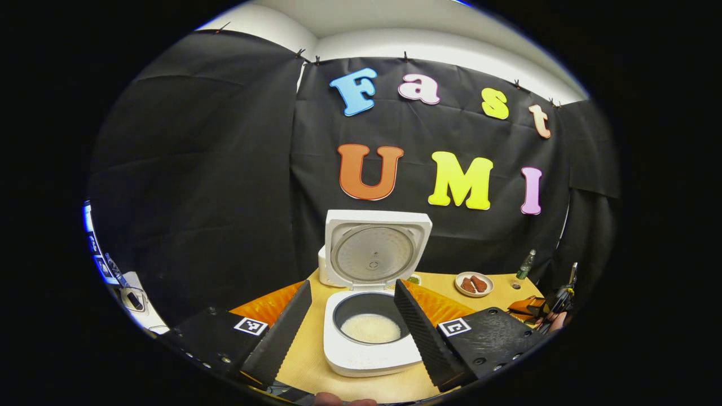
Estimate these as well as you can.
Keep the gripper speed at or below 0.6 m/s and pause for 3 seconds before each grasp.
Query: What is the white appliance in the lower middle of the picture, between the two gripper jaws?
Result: A rice cooker
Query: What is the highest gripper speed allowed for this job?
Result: The highest gripper speed allowed is 0.6 m/s.
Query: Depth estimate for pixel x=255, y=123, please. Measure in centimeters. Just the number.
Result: 61.7
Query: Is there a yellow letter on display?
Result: Yes, there is a yellow letter on display.
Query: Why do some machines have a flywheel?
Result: A flywheel stores rotational energy and helps keep the machine's speed steady.
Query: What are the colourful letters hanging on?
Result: A black curtain
